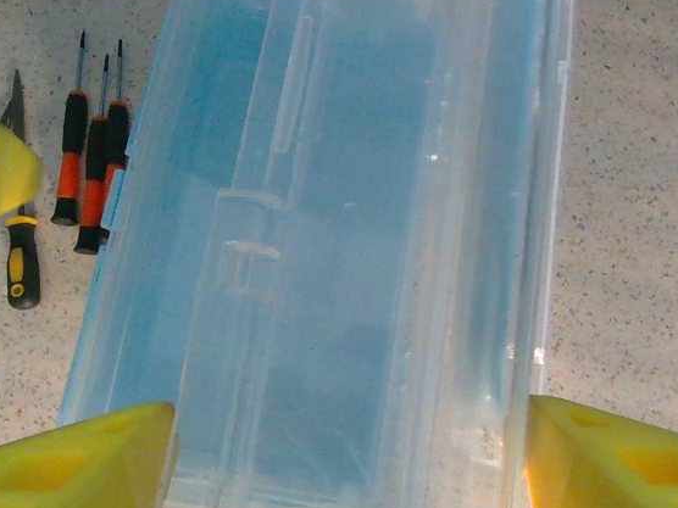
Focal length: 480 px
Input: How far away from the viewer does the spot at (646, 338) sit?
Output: 29.4 cm
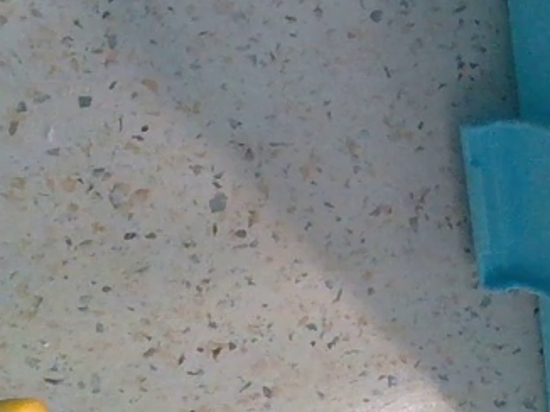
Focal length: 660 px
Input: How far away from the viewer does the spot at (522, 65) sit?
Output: 16.9 cm
